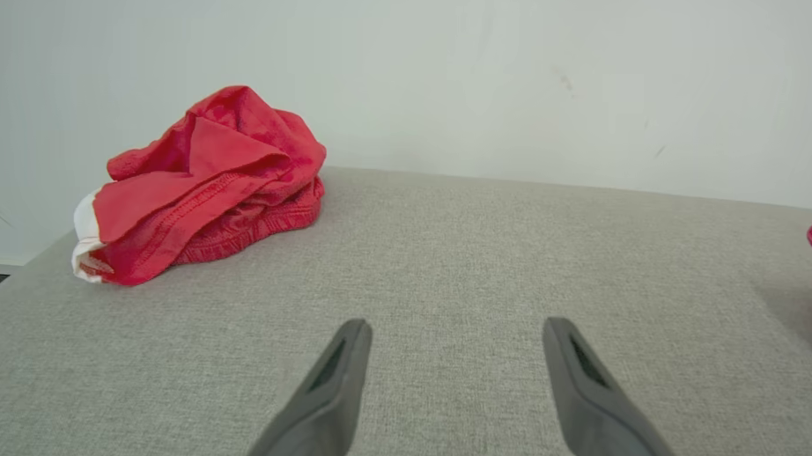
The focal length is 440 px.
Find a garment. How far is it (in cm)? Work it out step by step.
Position in the image: (217, 187)
Edges: (76, 228), (315, 139)
Span in the image = √((315 − 76)² + (228 − 139)²) = 255 px
True span ≈ 16.2 cm
Depth = focal length × true span / span in the image = 440 × 16.2 / 255 = 28.0 cm
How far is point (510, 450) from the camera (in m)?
0.185
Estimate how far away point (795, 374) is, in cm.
22.4
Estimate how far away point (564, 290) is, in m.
0.270
